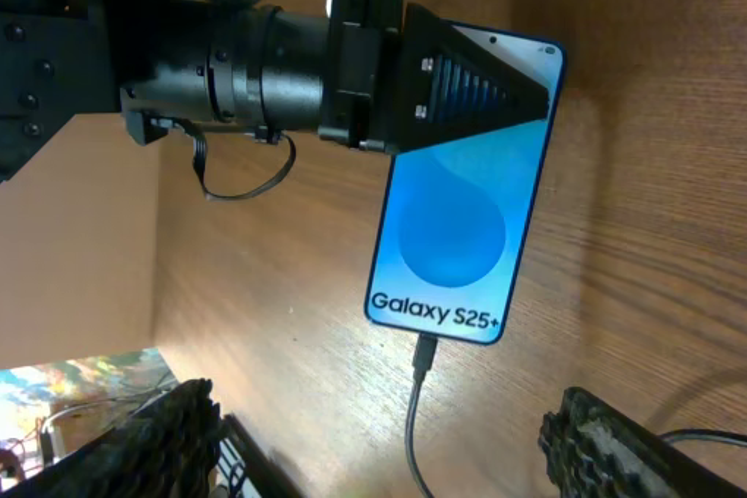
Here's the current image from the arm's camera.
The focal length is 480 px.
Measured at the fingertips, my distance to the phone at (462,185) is 0.163 m.
